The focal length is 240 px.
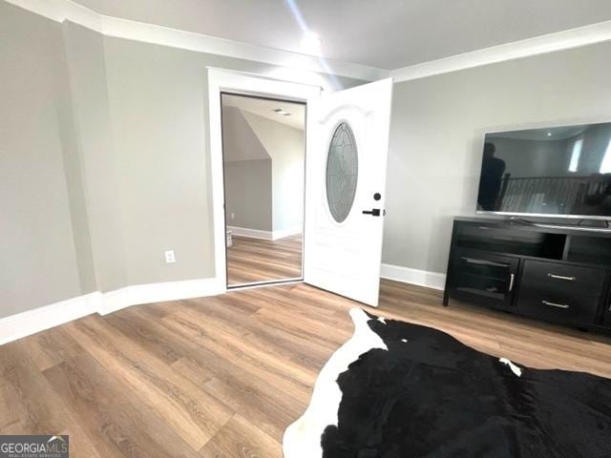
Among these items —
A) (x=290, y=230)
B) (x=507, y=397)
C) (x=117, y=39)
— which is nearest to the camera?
(x=507, y=397)

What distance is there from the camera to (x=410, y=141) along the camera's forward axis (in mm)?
2803

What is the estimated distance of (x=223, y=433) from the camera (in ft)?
3.70

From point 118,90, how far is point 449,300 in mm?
3578

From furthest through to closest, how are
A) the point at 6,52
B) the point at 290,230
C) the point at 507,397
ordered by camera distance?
the point at 290,230 → the point at 6,52 → the point at 507,397

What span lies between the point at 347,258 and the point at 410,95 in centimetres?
196

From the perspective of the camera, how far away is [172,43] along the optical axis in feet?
6.81

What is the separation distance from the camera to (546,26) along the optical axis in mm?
1888

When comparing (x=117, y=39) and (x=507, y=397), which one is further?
(x=117, y=39)

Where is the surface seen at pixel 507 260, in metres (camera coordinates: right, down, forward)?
(1.70, 0.27, 2.05)

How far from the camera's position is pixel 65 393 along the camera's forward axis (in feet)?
4.36

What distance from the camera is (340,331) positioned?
1.92 metres

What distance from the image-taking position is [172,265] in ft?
7.82

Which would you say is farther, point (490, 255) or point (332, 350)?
point (490, 255)

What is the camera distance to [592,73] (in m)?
1.97

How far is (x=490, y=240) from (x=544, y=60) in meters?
1.60

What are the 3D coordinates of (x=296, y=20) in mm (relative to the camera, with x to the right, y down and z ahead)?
(-69, -1590, 1859)

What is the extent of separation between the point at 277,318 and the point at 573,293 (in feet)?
7.61

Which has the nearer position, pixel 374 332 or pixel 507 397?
pixel 507 397

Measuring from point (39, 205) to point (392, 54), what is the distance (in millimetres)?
3283

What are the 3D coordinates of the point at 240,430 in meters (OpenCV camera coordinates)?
(-0.31, 0.95, 1.14)

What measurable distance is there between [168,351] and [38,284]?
3.87 ft

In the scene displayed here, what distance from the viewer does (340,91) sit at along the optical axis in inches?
98.3
